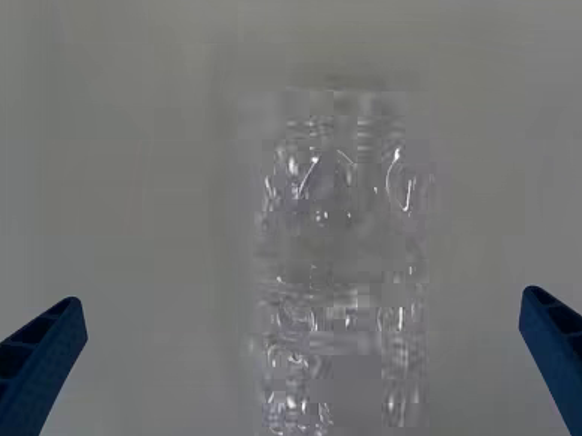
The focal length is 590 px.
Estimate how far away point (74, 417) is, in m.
0.192
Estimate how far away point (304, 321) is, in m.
0.201
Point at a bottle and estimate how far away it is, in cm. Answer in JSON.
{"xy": [338, 337], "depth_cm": 20.2}
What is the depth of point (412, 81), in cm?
21.2
